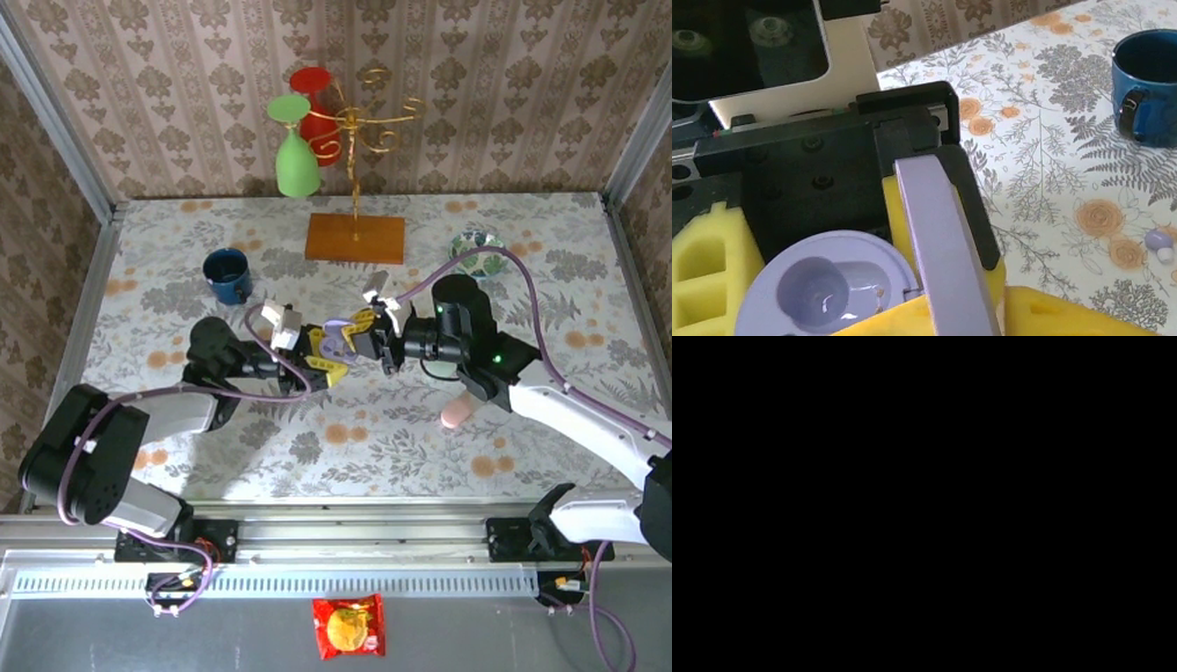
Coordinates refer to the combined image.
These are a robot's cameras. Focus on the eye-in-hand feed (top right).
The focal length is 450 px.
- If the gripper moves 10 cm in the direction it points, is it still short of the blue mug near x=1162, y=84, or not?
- yes
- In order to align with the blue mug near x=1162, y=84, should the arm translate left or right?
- right
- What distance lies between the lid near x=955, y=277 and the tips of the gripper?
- around 29 mm
